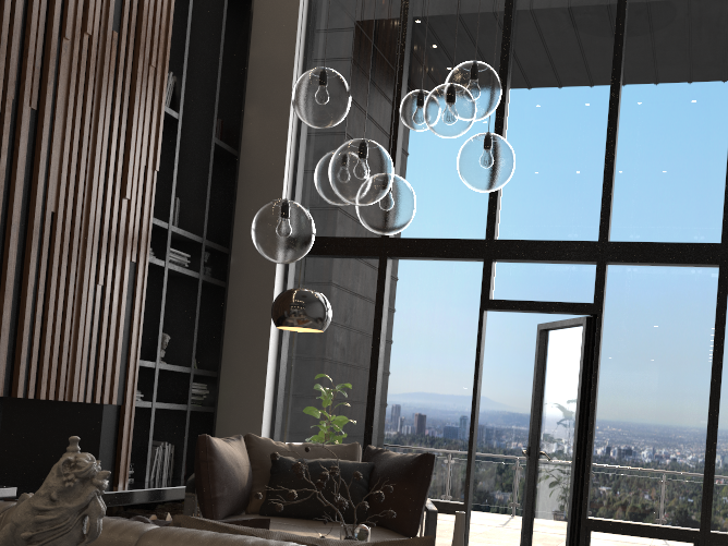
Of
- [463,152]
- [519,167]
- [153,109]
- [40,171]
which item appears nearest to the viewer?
[463,152]

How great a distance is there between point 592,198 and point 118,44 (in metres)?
3.58

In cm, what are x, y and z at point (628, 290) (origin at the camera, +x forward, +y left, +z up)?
(715, -197, -13)

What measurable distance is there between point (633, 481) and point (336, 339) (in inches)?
103

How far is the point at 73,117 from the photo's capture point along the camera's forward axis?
580cm

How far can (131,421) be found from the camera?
635cm

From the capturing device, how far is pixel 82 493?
153 cm

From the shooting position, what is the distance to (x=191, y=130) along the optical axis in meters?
7.76

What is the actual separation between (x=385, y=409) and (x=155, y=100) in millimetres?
2921

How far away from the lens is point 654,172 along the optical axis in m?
7.24

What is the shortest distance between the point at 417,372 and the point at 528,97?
2.31 meters

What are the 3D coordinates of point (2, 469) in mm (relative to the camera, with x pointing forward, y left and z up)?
(5806, 2241, -1212)

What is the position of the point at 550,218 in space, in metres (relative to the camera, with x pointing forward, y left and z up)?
(7.44, -1.44, 0.41)

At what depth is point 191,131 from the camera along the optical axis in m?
7.76

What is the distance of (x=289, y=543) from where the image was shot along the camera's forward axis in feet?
5.70

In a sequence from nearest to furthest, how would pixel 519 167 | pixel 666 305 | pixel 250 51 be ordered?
pixel 666 305
pixel 519 167
pixel 250 51

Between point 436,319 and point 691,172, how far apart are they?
2180 mm

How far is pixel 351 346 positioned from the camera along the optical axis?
7804 mm

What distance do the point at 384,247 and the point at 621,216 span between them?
185 centimetres

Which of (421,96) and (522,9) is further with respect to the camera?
(522,9)

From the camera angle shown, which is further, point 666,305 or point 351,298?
point 351,298

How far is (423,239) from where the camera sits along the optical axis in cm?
764

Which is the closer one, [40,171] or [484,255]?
[40,171]
